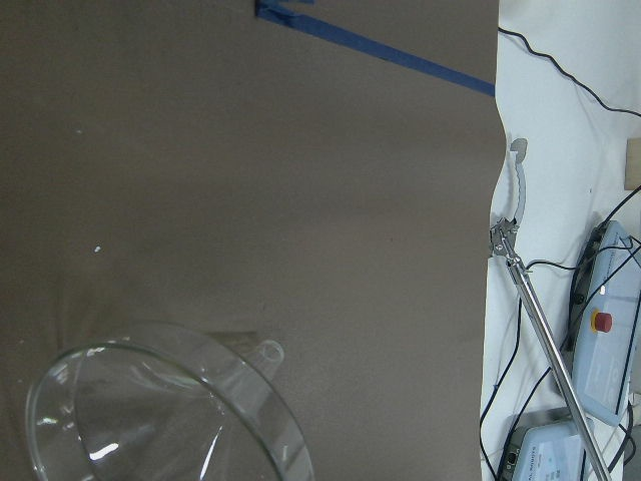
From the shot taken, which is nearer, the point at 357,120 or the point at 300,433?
the point at 300,433

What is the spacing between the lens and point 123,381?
20.8 centimetres

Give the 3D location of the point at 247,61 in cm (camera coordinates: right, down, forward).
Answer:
(-3.8, -9.4, 24.0)

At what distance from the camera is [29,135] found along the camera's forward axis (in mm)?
182

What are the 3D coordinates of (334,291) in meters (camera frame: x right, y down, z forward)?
(0.008, 0.029, 0.285)

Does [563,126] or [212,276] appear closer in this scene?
[212,276]

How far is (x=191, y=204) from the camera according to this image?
226mm

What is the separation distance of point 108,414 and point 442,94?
0.951 feet

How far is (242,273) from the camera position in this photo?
245 mm

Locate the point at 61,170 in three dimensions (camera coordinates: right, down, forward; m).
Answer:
(-0.106, -0.030, 0.190)

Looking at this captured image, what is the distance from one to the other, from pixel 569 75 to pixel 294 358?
2.138 ft

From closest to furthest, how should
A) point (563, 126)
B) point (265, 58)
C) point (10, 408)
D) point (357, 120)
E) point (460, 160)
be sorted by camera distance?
point (10, 408) → point (265, 58) → point (357, 120) → point (460, 160) → point (563, 126)

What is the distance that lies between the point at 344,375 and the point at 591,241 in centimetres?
63.1

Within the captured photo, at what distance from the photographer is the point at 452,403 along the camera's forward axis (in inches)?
14.38

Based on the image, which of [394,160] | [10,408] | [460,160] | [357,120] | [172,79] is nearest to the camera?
[10,408]

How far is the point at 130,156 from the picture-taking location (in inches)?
8.14

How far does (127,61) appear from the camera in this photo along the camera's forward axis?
204 mm

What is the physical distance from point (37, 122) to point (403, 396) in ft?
0.90

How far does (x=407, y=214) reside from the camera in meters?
0.32

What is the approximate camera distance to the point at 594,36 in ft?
2.43

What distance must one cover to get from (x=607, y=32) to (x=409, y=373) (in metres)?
0.75

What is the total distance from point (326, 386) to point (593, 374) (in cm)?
61.9

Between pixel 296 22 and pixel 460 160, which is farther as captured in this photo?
pixel 460 160
